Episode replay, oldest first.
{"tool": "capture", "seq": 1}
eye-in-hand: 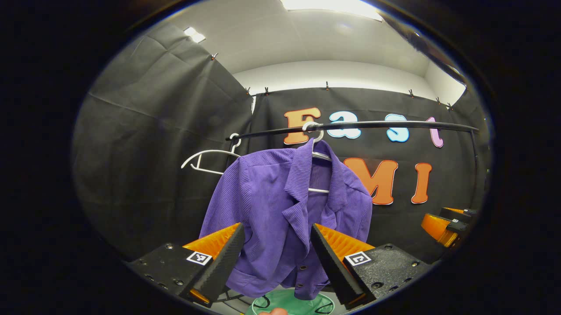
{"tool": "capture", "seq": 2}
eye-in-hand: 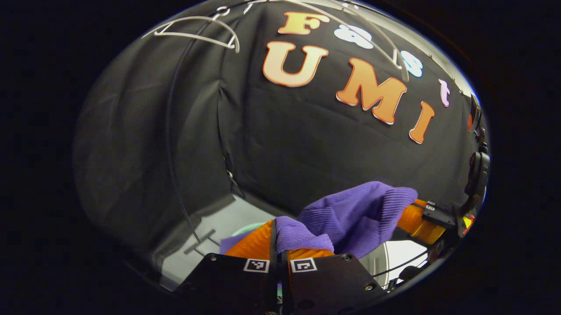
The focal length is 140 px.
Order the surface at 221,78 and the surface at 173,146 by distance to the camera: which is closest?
surface at 173,146
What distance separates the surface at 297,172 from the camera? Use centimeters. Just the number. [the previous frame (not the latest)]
31.5
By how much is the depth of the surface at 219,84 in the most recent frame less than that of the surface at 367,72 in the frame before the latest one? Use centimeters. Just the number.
63.3
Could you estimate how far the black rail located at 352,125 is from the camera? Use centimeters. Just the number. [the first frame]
30.6
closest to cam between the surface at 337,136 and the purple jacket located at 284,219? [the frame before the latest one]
purple jacket located at 284,219
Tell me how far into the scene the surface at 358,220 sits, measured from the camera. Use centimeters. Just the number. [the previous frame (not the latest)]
29.3
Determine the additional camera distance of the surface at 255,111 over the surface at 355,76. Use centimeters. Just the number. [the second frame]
27.0
